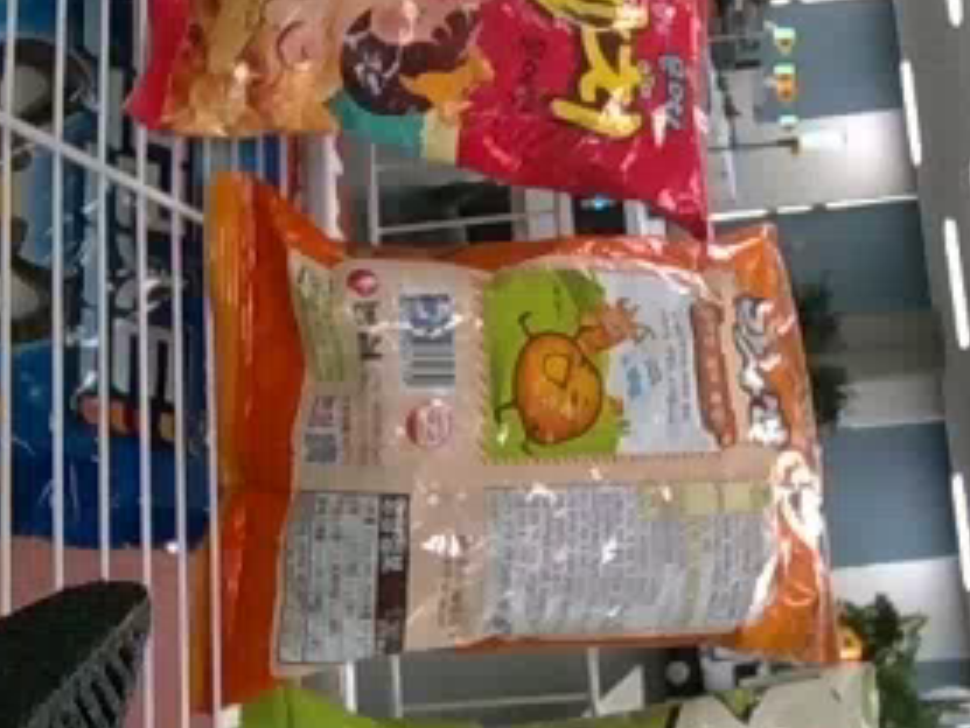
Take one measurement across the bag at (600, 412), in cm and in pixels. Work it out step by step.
Actual size ≈ 21.7 cm
Opposite edges: (223, 438), (807, 399)
Apparent size = √((807 − 223)² + (438 − 399)²) = 585 px
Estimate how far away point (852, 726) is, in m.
0.521
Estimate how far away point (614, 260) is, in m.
0.496
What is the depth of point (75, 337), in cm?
49.2
